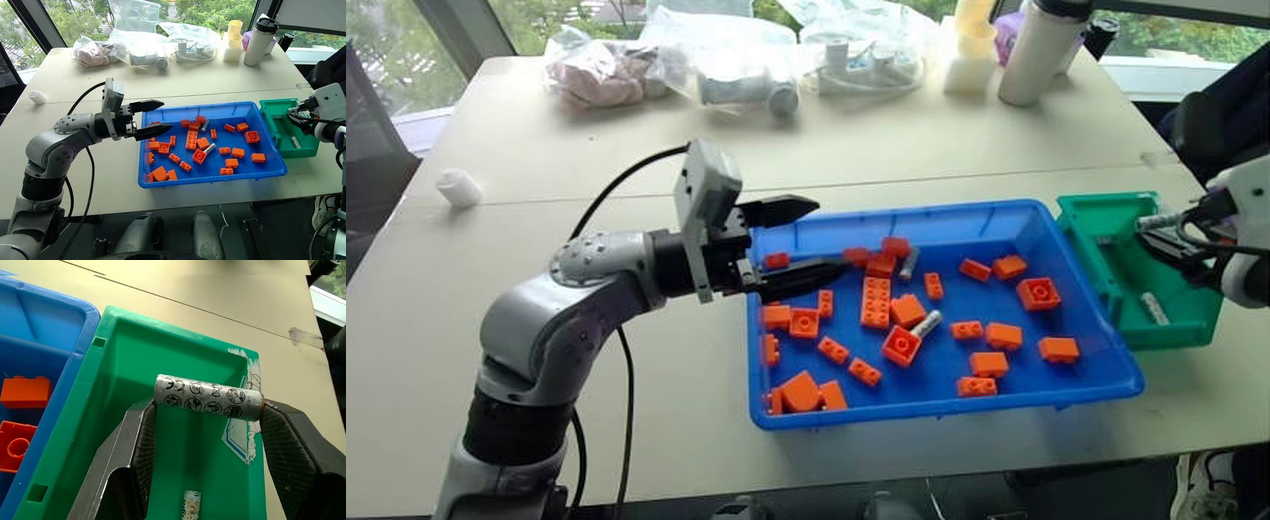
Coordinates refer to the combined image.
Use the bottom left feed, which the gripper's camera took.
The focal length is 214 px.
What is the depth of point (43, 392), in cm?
16.2
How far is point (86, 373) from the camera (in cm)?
12.3
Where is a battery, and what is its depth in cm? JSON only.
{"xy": [208, 399], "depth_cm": 9.5}
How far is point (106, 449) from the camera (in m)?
0.06
